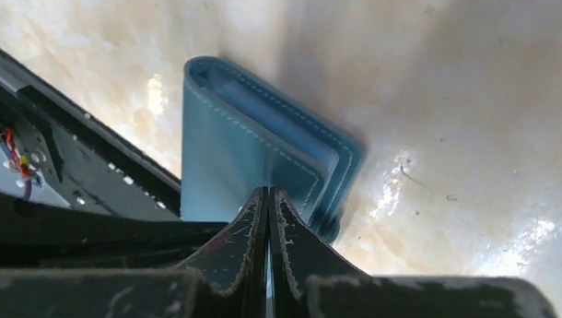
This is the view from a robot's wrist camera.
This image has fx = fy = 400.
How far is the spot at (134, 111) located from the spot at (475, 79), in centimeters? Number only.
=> 18.8
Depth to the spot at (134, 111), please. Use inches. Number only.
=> 9.2
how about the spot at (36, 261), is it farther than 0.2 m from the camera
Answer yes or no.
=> No
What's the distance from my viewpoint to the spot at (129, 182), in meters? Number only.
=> 0.293
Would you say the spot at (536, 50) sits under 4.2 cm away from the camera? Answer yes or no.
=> No
